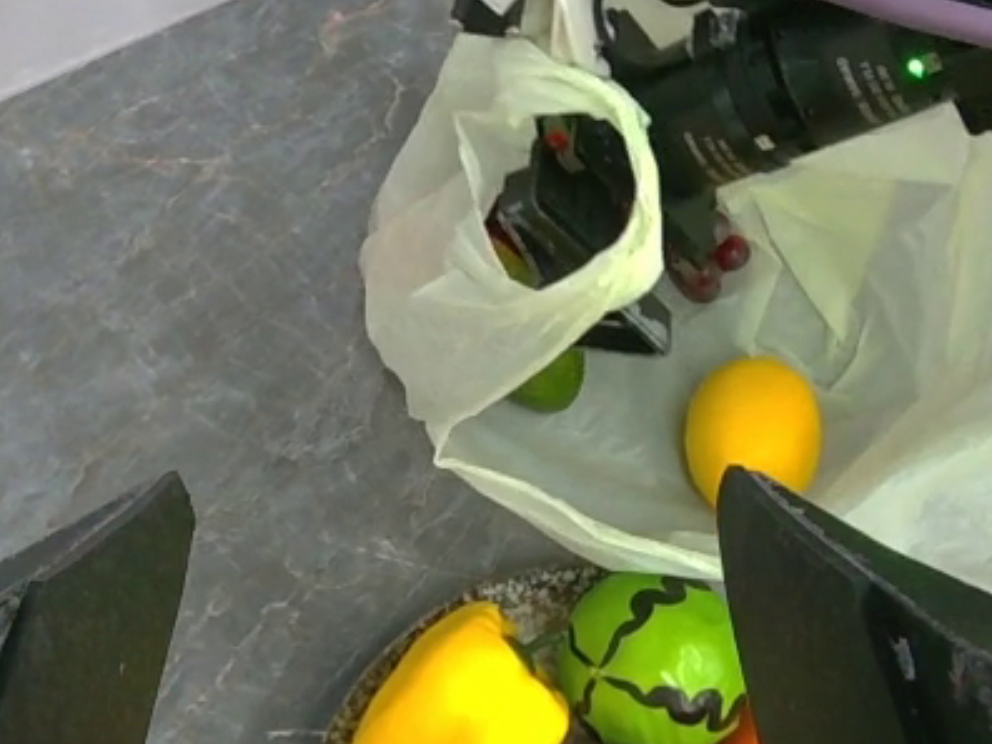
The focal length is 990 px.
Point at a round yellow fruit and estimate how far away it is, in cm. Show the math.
Pixel: (752, 427)
Endpoints: (682, 445), (819, 414)
Size in the image = sqrt((819 - 682)**2 + (445 - 414)**2) = 140 px
Actual size ~ 7.1 cm
Distance from the camera = focal length * actual size / size in the image = 990 * 7.1 / 140 = 50.2 cm
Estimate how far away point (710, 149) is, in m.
0.343
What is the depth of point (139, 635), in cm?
12.5
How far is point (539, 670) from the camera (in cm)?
42.4
